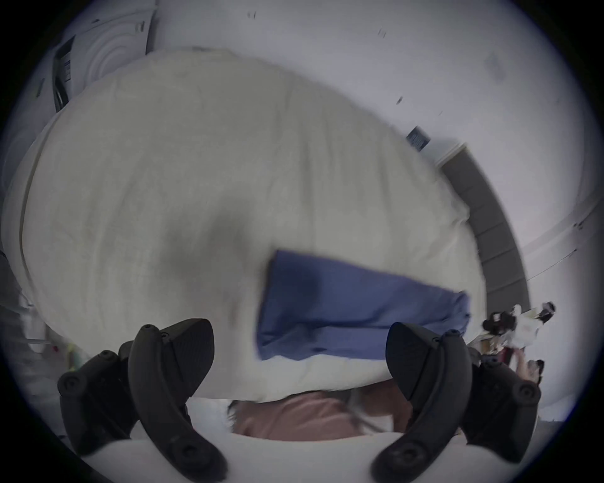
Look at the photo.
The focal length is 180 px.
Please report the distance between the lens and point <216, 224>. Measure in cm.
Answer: 21.5 centimeters
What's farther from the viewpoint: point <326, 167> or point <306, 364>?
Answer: point <326, 167>
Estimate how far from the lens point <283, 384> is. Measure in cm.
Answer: 19.3 centimeters
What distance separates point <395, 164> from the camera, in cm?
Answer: 55.9 centimeters
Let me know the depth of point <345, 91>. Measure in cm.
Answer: 77.0 centimeters
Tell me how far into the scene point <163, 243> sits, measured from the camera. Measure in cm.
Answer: 17.6 centimeters
